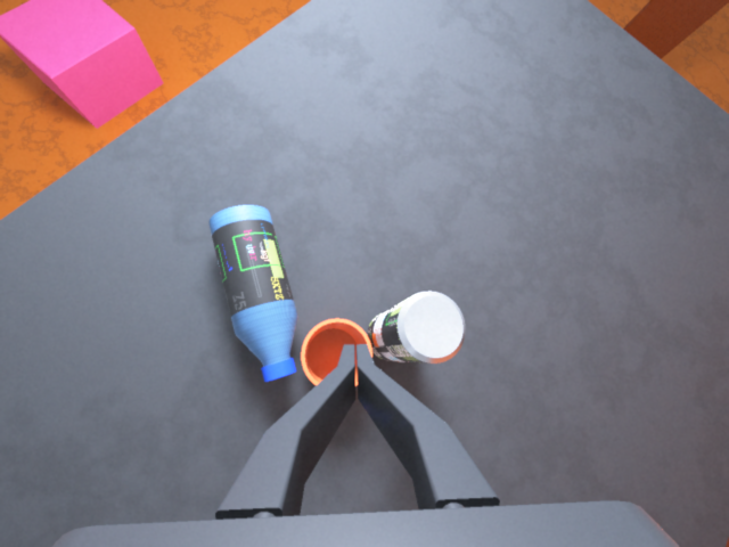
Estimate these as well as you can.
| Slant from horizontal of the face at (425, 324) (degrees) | 0 |
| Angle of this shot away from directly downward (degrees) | 17 |
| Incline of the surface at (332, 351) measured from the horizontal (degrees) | 0 |
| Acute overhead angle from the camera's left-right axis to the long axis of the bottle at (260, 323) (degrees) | 72 |
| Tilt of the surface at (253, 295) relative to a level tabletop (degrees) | 6 |
